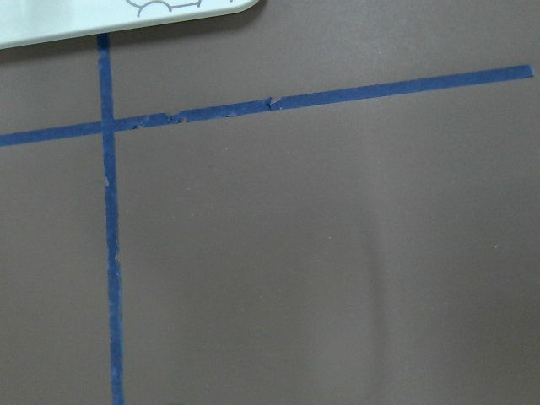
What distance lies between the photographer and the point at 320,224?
289 mm

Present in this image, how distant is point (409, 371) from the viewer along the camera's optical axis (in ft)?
0.892

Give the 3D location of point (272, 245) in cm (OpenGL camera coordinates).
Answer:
(0.1, -3.3, -29.0)

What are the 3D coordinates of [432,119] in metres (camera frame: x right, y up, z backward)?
(0.120, 0.061, -0.290)

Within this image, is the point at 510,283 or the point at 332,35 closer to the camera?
the point at 510,283

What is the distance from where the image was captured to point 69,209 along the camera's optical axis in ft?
1.006

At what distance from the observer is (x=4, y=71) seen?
0.325 metres

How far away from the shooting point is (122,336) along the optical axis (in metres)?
0.292

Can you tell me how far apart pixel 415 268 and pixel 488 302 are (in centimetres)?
5.4

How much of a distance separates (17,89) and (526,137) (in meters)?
0.401

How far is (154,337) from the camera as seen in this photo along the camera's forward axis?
290 millimetres

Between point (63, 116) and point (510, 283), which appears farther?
point (63, 116)

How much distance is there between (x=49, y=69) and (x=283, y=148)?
0.206 m

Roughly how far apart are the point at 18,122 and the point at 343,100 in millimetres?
264

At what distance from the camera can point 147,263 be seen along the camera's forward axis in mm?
296

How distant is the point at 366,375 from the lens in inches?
10.78

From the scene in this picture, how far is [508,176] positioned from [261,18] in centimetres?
22.2

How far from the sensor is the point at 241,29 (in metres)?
0.311

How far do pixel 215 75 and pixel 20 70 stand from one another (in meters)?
0.166

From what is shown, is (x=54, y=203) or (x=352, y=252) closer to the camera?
(x=352, y=252)

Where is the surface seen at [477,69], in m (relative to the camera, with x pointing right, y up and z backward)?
(0.155, 0.098, -0.291)
